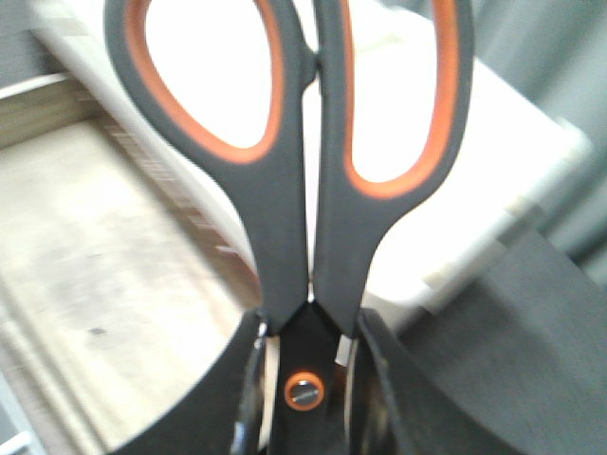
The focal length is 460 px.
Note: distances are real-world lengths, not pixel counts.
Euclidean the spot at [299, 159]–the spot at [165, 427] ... 6.0cm.
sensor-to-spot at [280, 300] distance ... 10.9cm.
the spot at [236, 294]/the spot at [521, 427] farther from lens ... The spot at [521, 427].
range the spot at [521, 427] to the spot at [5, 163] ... 53.2cm.
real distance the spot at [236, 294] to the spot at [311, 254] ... 25.4cm.
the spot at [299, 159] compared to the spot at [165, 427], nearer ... The spot at [165, 427].
